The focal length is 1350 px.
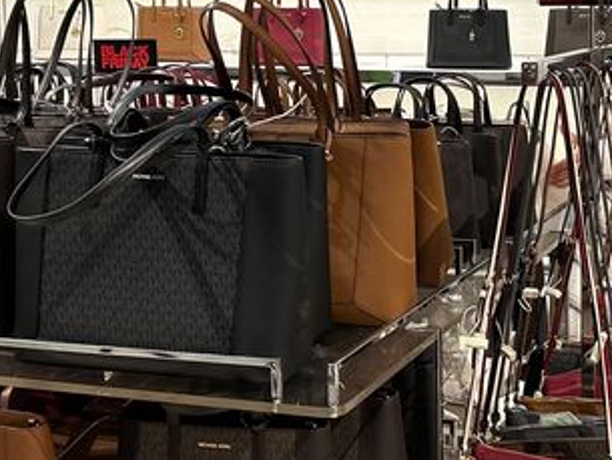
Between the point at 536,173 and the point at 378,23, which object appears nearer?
the point at 536,173

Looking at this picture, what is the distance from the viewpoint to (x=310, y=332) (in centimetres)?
175

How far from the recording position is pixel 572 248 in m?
2.46

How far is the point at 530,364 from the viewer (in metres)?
2.41

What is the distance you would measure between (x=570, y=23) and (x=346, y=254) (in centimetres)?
209

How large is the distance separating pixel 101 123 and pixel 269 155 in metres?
0.33

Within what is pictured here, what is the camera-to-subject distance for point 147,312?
1.79 metres

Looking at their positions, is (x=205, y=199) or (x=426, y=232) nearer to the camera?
(x=205, y=199)

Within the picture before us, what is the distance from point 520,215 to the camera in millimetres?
2115

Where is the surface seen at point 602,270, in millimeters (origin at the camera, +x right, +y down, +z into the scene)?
(506, 69, 2270)

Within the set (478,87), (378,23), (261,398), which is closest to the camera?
(261,398)

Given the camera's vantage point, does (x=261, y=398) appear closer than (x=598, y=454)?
Yes

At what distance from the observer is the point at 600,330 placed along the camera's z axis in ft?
6.91

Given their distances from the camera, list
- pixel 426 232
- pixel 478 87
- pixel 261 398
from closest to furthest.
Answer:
pixel 261 398
pixel 426 232
pixel 478 87

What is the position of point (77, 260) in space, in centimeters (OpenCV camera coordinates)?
(-30, 4, 184)

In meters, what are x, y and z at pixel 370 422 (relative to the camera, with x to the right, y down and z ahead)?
(0.09, 0.27, 1.88)

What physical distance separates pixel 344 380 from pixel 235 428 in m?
0.18

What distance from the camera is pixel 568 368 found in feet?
8.22

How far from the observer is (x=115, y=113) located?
183cm

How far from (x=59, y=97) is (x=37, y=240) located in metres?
1.21

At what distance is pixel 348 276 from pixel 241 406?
0.28 metres

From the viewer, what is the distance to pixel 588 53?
2375mm

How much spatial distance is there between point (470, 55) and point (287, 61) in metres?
2.92
